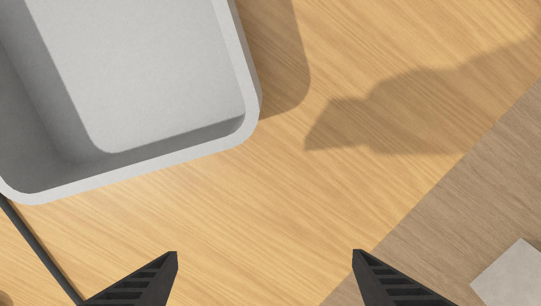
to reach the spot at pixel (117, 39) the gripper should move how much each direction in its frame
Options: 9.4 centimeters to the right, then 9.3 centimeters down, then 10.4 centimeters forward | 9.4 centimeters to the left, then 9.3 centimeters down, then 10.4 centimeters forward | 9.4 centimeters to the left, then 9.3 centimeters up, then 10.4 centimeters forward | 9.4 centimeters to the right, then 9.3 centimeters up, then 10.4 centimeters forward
9.4 centimeters to the left, then 9.3 centimeters up, then 10.4 centimeters forward
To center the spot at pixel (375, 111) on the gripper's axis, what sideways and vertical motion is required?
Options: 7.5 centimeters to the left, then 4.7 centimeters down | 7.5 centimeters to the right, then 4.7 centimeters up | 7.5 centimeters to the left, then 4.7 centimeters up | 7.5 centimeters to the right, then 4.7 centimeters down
7.5 centimeters to the right, then 4.7 centimeters up
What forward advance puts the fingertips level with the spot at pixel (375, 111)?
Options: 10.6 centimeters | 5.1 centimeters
10.6 centimeters
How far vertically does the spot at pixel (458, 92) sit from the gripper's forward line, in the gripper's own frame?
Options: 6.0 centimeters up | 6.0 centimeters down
6.0 centimeters up
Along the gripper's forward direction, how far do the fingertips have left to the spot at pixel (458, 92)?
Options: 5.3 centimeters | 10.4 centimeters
10.4 centimeters
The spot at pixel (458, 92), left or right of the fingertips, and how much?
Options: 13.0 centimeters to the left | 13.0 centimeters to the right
13.0 centimeters to the right
